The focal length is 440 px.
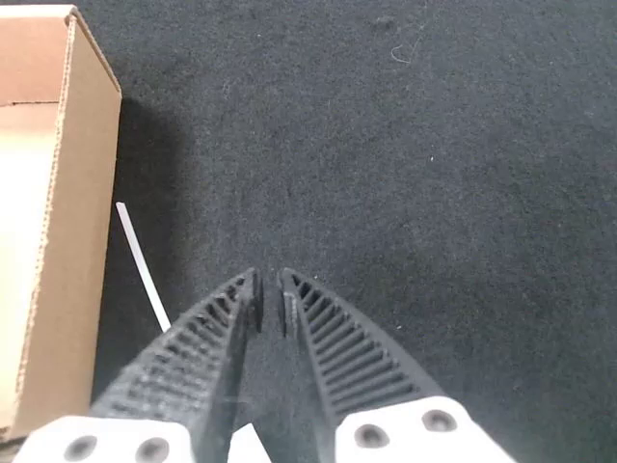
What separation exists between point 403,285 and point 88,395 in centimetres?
12.8

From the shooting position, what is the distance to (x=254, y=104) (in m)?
0.215

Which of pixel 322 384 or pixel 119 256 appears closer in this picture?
pixel 322 384

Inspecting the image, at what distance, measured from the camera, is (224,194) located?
197mm

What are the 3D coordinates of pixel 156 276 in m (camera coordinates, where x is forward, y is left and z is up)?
(0.183, 0.061, -0.021)

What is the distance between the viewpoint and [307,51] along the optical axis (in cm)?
22.7

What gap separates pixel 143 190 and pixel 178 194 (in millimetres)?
16

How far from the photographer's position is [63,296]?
0.472 ft

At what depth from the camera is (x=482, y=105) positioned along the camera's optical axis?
0.216 meters

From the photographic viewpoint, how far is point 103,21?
0.232m

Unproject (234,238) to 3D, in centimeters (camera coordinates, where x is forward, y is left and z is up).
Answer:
(18.9, 2.9, -0.5)

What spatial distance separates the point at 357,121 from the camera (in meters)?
0.212

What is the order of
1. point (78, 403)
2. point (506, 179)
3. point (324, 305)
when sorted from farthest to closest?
point (506, 179) > point (78, 403) > point (324, 305)

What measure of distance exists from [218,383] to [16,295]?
13.3cm

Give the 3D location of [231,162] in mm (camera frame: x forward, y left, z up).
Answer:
(203, 33, 30)

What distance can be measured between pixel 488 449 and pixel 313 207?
13.3cm

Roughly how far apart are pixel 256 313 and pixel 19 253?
0.123 metres

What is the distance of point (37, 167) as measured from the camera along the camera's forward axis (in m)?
0.199

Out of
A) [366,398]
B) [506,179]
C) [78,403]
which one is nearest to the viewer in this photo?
[366,398]

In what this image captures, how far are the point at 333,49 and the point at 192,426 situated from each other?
0.200 m

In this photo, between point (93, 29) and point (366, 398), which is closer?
point (366, 398)

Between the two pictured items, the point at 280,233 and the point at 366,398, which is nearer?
the point at 366,398

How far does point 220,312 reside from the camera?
110mm
